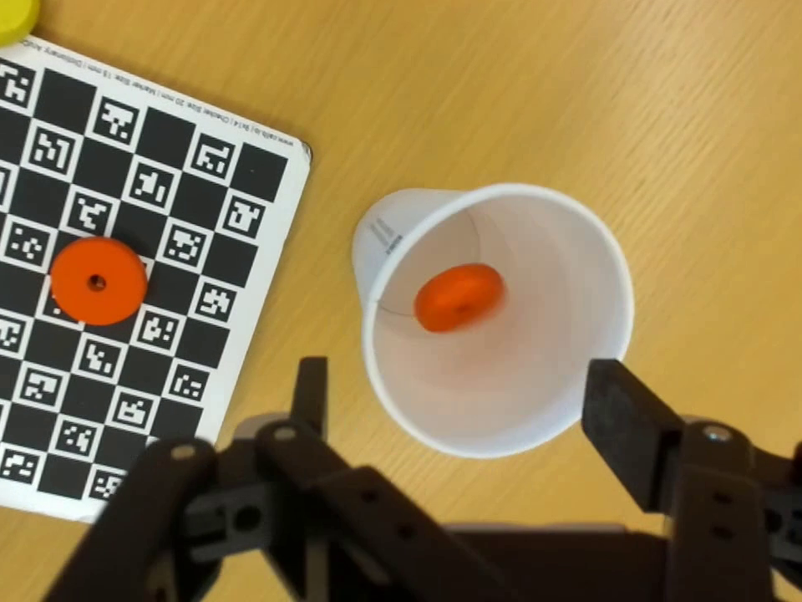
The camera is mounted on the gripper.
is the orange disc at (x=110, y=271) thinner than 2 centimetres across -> No.
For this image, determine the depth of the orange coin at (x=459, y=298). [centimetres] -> 27.4 centimetres.
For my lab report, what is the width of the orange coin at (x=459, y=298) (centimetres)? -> 2.7 centimetres.
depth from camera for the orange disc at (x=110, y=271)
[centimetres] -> 25.1 centimetres.
